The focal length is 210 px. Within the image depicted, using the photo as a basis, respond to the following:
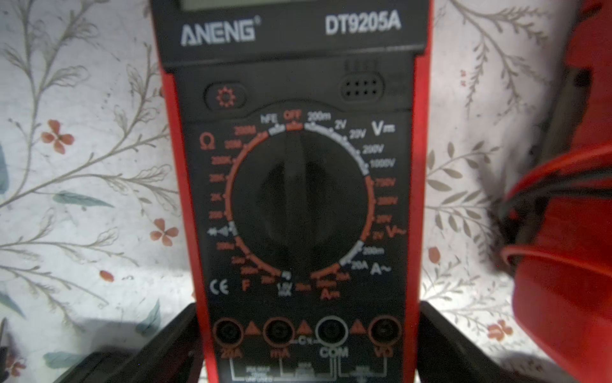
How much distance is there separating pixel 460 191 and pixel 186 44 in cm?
12.4

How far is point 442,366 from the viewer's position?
0.073 metres

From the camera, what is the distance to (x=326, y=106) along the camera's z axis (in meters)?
0.064

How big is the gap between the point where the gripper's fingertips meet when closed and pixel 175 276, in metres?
0.073

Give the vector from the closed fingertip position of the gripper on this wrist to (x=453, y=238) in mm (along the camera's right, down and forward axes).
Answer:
(76, -28, 14)

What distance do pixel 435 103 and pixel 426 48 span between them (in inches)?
1.66

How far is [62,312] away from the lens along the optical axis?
12.0cm

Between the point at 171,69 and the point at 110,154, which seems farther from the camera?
the point at 110,154

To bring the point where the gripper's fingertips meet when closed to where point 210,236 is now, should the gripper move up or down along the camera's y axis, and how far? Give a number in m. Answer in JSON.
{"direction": "up", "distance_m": 0.036}

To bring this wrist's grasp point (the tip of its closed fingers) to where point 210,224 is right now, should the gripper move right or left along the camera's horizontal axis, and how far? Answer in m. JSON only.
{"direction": "left", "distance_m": 0.032}

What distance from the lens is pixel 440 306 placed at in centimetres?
11.9

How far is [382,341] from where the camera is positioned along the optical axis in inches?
2.97

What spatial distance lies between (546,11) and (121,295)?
23.5cm

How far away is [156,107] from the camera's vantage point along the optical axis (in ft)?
0.314

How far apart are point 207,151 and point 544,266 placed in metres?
0.135

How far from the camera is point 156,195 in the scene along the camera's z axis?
105 millimetres

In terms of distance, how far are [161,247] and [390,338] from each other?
0.370 ft

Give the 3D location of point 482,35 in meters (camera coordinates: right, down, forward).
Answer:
(0.074, -0.060, 0.089)

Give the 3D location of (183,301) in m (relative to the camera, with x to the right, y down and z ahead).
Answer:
(-0.067, 0.057, 0.118)

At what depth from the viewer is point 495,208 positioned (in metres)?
0.106

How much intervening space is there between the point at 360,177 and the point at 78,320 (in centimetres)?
17.3

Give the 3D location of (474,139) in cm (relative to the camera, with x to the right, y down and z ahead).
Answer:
(7.8, -2.2, 9.8)

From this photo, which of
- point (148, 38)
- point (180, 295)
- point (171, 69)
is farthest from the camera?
point (180, 295)

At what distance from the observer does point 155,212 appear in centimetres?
10.7

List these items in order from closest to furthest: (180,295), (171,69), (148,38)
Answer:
(171,69), (148,38), (180,295)

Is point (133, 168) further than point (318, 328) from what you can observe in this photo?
Yes

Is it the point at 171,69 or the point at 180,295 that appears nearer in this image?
the point at 171,69
